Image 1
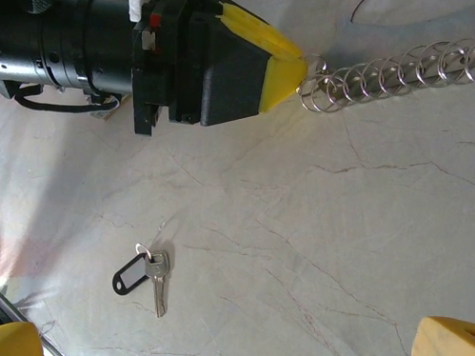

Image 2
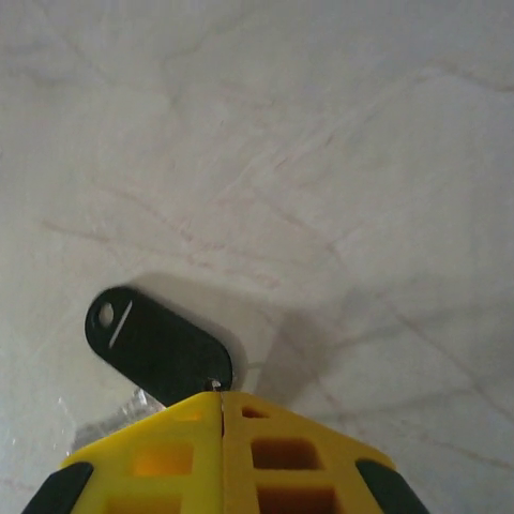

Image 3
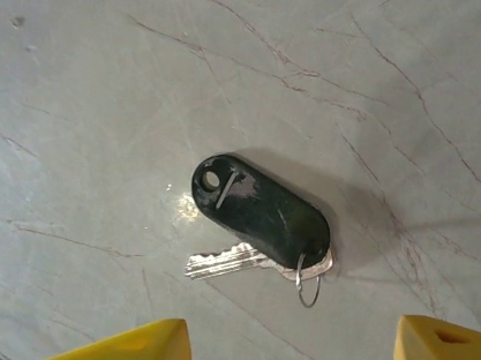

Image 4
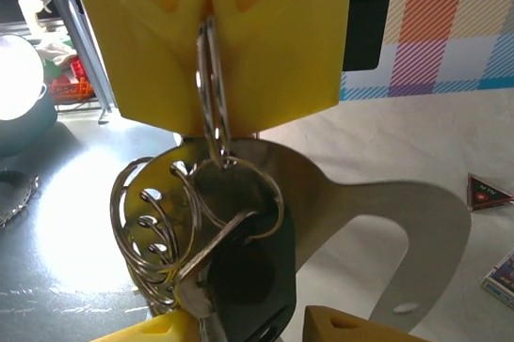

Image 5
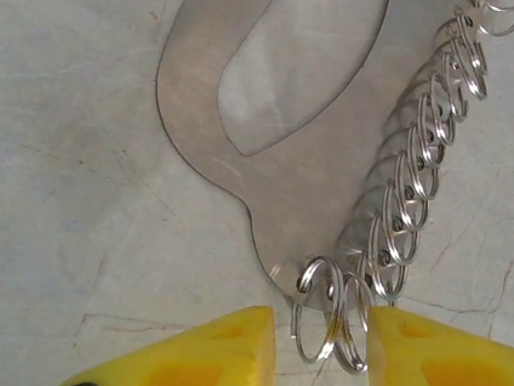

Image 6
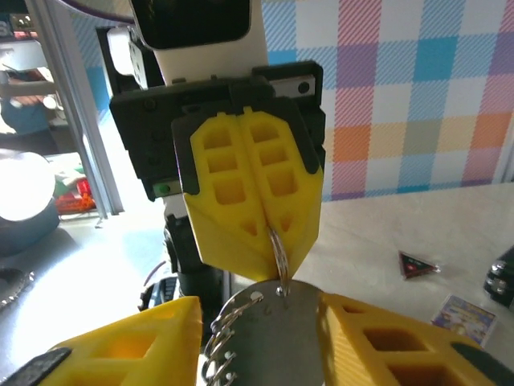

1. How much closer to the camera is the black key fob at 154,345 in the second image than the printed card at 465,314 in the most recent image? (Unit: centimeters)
29.8 centimetres
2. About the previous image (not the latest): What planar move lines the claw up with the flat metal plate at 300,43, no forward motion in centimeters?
0.5 centimetres left and 4.2 centimetres up
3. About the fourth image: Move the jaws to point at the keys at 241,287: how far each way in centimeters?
0.2 centimetres left and 1.7 centimetres up
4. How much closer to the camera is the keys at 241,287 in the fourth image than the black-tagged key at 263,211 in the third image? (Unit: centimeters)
5.8 centimetres
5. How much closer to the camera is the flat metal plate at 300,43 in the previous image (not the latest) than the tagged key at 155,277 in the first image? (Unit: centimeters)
17.7 centimetres
